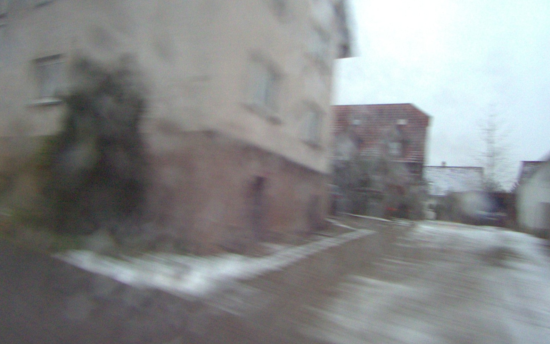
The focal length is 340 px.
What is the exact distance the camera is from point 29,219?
652 cm

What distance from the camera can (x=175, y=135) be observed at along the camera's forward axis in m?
7.36

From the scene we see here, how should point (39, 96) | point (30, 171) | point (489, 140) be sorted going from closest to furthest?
1. point (30, 171)
2. point (39, 96)
3. point (489, 140)

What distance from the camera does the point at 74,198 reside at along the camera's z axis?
215 inches

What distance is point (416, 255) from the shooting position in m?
9.37

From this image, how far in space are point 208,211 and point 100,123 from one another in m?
2.55

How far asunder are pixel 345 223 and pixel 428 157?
13.4 metres

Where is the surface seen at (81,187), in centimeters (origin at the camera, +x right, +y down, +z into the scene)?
(-316, 24, 548)

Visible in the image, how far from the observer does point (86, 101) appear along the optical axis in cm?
547

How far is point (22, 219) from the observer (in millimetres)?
6550

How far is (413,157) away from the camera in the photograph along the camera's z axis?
2606 cm

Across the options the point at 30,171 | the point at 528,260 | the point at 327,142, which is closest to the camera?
the point at 30,171

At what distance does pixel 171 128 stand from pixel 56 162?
2.45 metres

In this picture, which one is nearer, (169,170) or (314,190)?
(169,170)

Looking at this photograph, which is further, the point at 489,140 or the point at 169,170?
the point at 489,140

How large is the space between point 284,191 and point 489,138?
92.5ft

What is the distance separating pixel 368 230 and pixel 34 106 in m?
12.6

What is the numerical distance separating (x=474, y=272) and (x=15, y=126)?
521 inches

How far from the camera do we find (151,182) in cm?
646

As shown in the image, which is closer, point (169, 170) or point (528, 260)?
point (169, 170)

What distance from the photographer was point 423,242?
12374mm

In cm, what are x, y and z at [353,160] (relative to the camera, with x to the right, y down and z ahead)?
(495, -68, 2179)

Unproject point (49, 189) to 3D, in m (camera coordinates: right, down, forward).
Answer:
(-3.77, 0.27, 5.60)
